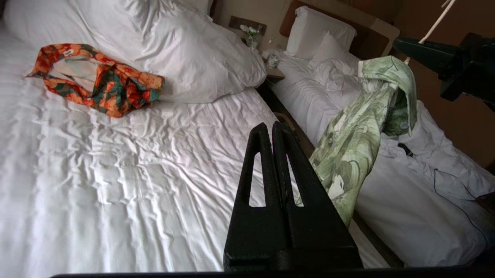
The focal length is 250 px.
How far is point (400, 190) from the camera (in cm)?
124.9
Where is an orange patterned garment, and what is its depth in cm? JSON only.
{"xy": [97, 77], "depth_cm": 85.4}
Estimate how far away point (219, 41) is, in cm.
116.4
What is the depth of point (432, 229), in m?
1.12
